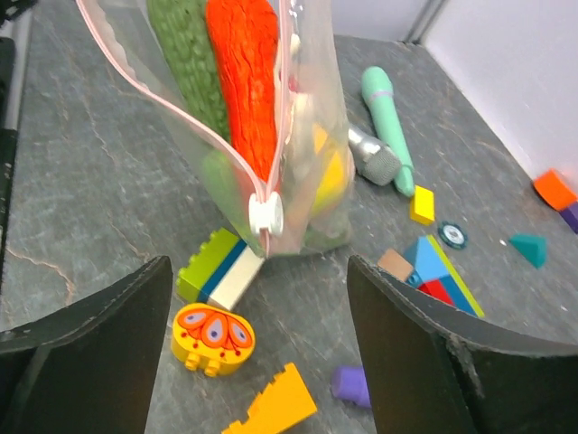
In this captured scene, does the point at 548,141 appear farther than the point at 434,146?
Yes

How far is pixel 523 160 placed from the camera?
26.12 inches

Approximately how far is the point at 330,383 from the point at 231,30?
0.913 feet

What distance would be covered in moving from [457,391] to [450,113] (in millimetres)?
692

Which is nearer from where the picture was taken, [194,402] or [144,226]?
[194,402]

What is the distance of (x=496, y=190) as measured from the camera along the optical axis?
58.4 centimetres

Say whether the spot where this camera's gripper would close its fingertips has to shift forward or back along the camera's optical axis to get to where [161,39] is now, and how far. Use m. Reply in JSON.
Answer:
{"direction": "forward", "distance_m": 0.064}

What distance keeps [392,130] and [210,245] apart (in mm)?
319

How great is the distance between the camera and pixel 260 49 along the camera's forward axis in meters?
0.205

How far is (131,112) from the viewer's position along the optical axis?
0.443 meters

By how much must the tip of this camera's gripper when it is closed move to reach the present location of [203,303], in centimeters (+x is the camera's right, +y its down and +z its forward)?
(-5.9, 5.4, 16.9)

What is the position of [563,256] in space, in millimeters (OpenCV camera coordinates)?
(364, 52, 541)

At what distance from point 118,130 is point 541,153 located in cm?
63.9

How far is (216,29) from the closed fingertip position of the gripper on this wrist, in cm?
13.5

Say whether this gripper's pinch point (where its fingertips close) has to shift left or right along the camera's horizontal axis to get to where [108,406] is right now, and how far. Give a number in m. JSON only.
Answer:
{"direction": "left", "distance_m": 0.029}

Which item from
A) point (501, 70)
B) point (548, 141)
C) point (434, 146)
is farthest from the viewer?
point (501, 70)

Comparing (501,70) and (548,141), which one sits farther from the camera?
(501,70)

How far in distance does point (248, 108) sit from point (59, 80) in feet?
1.153

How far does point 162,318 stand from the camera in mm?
128

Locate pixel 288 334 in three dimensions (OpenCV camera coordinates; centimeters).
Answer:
(-0.1, 10.4, 34.4)

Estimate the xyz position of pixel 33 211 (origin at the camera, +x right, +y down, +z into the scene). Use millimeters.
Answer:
(-228, -5, 333)

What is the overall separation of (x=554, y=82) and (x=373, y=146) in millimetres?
368

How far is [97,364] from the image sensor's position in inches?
3.06

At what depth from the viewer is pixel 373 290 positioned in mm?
114

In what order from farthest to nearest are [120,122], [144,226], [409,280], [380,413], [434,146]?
1. [434,146]
2. [120,122]
3. [409,280]
4. [144,226]
5. [380,413]

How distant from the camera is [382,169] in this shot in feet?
1.550

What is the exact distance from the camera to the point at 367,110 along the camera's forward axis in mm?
601
